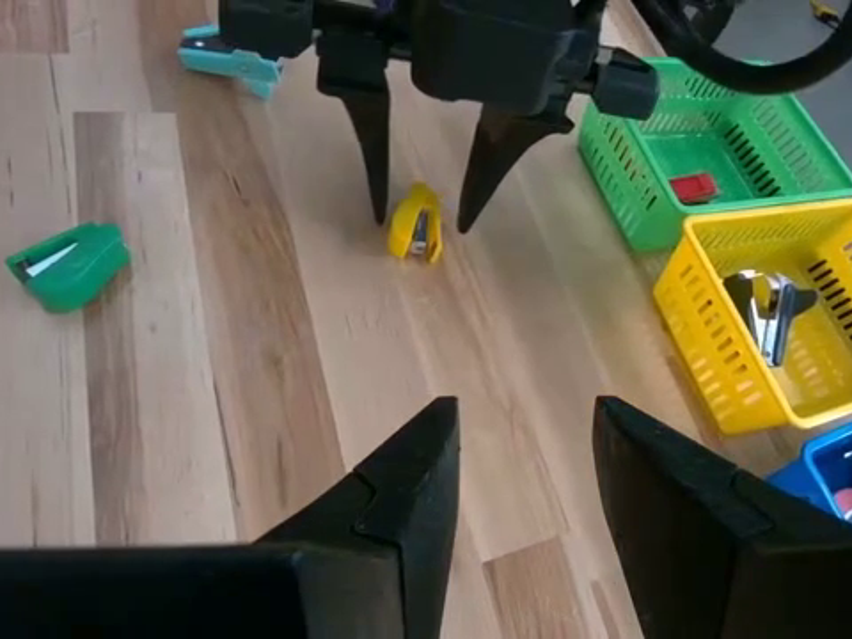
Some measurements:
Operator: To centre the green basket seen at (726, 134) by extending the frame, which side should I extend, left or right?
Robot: right
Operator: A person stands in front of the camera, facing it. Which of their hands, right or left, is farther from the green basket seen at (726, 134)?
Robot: right
